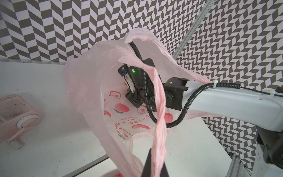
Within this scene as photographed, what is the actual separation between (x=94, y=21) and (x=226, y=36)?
2.168ft

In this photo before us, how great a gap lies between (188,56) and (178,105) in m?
0.60

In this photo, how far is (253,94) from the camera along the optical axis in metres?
0.18

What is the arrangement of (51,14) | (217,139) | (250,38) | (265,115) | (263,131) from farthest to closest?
(217,139) → (250,38) → (51,14) → (263,131) → (265,115)

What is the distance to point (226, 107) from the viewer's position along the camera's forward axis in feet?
0.63

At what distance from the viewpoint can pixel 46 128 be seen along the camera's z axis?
26.3 centimetres

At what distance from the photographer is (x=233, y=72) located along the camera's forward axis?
0.56 m

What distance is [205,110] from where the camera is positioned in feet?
0.69

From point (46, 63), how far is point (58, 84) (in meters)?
0.10

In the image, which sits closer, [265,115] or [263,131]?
[265,115]

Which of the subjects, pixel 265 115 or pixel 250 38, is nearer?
pixel 265 115

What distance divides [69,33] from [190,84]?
0.44m

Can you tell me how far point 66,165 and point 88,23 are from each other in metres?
0.42

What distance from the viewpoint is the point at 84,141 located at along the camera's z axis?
0.938 feet

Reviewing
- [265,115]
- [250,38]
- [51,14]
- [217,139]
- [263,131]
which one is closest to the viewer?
[265,115]

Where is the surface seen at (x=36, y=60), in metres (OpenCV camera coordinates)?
(-0.413, -0.119, 0.357)

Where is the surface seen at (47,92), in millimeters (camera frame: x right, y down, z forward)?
(-329, -9, 313)

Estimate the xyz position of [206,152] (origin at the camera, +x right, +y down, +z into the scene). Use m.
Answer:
(0.281, 0.265, 0.496)

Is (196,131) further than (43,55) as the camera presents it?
Yes

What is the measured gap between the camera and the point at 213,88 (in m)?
0.20

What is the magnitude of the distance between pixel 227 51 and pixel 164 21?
0.39 m

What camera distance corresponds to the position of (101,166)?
270mm

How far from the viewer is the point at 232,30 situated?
0.53 m
